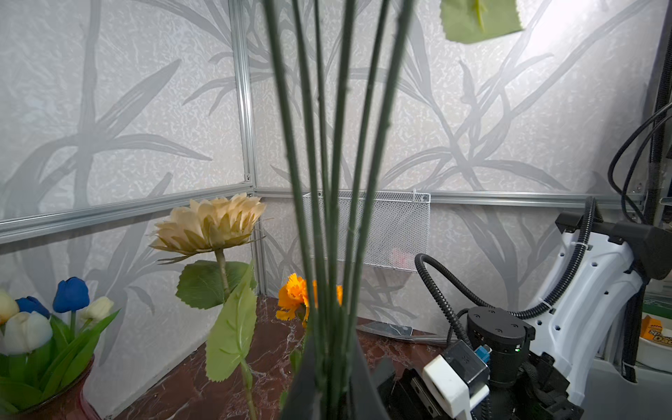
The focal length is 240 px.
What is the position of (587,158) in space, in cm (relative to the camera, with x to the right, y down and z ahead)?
(57.3, -10.8, 53.1)

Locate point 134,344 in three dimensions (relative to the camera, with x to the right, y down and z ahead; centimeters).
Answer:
(-46.4, 29.3, 54.4)

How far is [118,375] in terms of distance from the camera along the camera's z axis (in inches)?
20.32

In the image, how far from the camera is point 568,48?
509mm

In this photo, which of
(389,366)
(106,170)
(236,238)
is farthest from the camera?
(106,170)

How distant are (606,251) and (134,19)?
0.921 meters

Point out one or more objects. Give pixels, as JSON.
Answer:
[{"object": "orange packet", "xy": [656, 333]}]

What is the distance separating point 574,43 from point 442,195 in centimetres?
39.4

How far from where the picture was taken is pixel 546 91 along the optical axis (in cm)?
53.6

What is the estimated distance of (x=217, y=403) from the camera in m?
0.496

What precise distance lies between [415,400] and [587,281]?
26.2cm

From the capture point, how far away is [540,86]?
0.537 meters

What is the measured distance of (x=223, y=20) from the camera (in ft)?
2.375

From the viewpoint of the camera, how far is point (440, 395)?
0.683 feet

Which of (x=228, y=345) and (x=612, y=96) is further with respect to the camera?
(x=612, y=96)

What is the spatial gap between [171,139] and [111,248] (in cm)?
27.0

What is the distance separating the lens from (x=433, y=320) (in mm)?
729

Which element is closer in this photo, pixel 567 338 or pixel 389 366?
pixel 389 366
